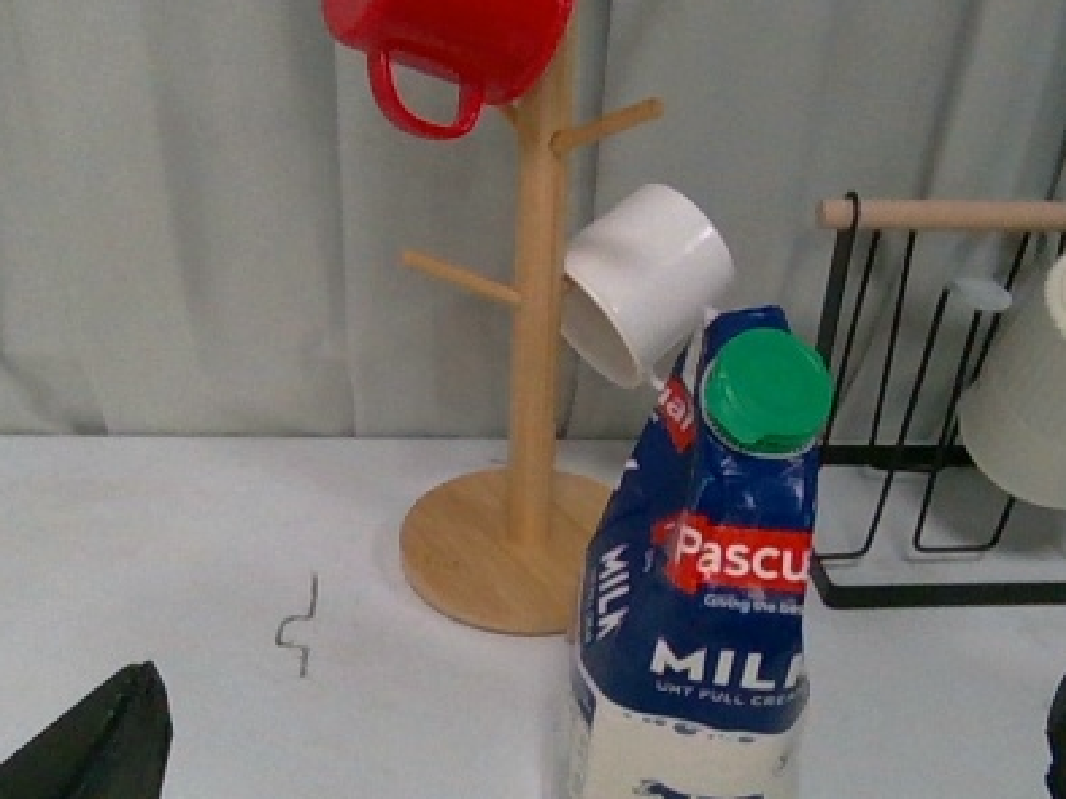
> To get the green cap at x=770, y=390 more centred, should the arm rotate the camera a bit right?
Yes
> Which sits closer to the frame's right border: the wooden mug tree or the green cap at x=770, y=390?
The green cap
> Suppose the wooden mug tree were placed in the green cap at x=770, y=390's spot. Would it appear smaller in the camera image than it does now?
No
